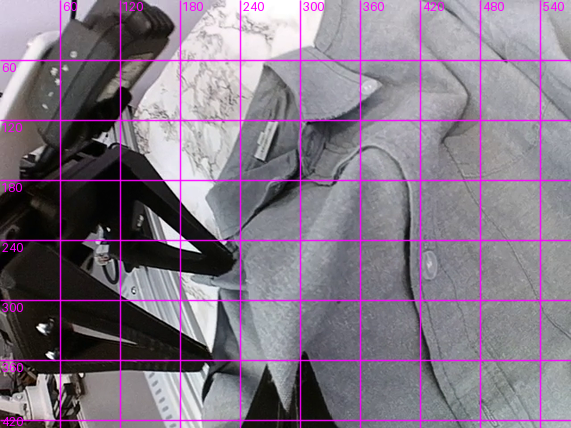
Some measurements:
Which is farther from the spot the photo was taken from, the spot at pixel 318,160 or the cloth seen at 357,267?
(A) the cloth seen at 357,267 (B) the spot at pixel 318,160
B

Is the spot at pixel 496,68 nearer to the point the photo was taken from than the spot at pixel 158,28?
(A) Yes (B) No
B

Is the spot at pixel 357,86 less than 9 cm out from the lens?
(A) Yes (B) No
B

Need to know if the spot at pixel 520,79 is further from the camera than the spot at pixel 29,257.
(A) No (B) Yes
B

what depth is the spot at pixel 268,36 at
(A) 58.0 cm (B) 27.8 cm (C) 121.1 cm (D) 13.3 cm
B

